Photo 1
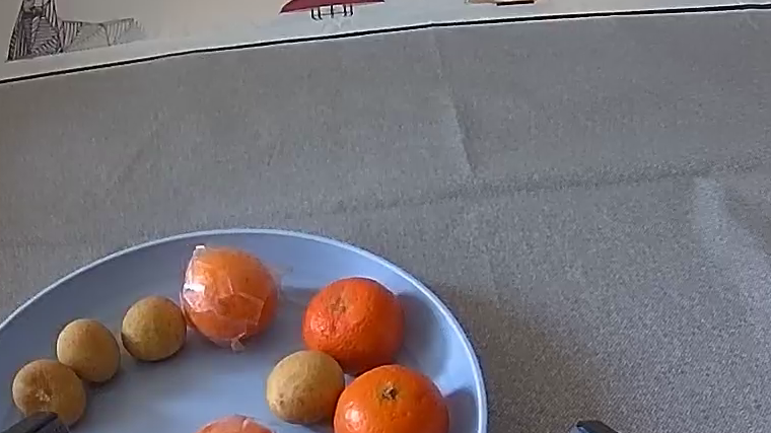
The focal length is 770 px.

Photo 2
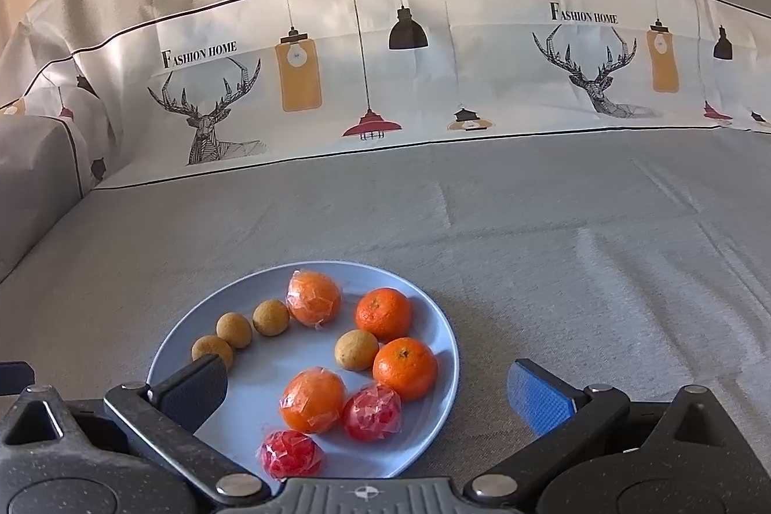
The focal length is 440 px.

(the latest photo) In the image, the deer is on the left.
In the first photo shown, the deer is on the left.
